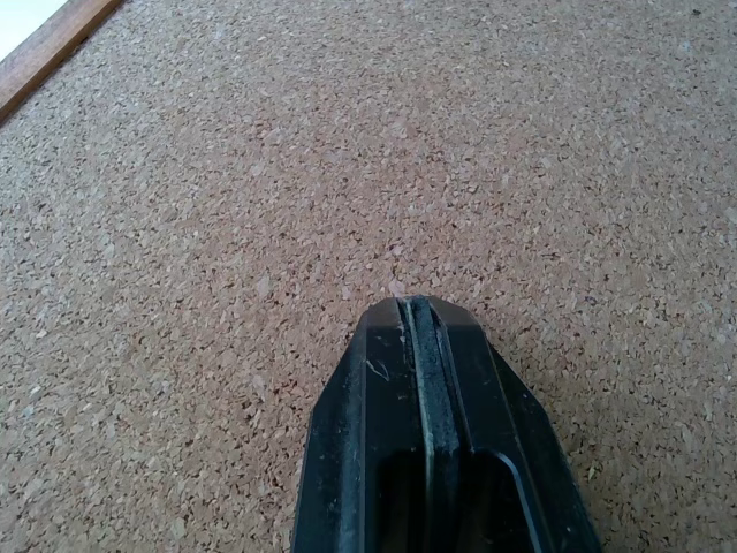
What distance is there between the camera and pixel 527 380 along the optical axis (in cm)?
10.0

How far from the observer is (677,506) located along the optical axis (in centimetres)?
8.7

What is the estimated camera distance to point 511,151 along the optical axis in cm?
13.1

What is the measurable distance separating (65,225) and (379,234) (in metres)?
0.089

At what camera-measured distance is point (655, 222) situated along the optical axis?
11.7 cm

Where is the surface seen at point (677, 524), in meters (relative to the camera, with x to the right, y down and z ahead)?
(0.059, 0.047, 0.086)

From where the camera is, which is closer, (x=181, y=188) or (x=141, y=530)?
(x=141, y=530)

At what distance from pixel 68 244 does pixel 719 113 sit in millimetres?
191

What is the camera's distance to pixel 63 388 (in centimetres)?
10.5

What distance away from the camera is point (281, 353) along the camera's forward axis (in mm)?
106

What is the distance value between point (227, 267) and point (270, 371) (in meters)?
0.031

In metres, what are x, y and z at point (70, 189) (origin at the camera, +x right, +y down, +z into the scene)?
(-0.088, -0.026, 0.134)

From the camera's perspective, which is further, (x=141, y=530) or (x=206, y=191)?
(x=206, y=191)

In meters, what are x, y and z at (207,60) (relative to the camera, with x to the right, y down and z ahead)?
(-0.056, -0.076, 0.158)

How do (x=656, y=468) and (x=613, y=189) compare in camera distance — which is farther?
(x=613, y=189)

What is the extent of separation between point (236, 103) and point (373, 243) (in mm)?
71

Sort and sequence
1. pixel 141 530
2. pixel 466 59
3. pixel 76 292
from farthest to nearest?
pixel 466 59
pixel 76 292
pixel 141 530

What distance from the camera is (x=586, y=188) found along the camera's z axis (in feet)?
0.404

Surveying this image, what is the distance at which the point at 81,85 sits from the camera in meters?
0.156

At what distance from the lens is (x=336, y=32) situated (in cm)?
16.1

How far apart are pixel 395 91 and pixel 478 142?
0.108ft

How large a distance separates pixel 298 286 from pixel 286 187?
32 millimetres

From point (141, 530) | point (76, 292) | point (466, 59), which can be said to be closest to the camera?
point (141, 530)
